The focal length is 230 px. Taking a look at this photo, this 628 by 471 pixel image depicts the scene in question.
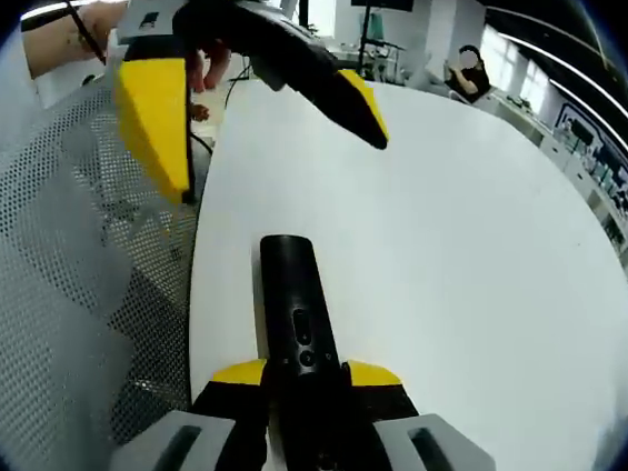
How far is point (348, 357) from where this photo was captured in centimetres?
12.9

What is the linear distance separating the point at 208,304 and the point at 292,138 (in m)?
0.237

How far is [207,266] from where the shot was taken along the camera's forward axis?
0.531 ft

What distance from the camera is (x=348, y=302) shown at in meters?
0.153

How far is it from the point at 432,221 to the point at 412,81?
1929mm

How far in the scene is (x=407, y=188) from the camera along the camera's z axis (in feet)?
0.790

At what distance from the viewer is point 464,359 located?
12.6 centimetres

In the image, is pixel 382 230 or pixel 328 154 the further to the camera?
pixel 328 154

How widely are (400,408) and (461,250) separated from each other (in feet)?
0.575

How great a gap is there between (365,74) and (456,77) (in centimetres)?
79.9

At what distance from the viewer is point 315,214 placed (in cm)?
20.3

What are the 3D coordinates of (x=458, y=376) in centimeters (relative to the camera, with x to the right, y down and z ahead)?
(10.2, 9.6, 11.8)

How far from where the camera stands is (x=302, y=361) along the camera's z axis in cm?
10.0

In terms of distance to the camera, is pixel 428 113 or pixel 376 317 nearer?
pixel 376 317

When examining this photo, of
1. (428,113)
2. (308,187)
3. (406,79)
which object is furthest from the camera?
(406,79)

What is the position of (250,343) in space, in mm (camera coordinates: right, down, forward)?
(-39, 67, 129)

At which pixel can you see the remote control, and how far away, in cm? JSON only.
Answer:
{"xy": [301, 346], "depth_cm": 10.6}

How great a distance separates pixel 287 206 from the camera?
208 mm
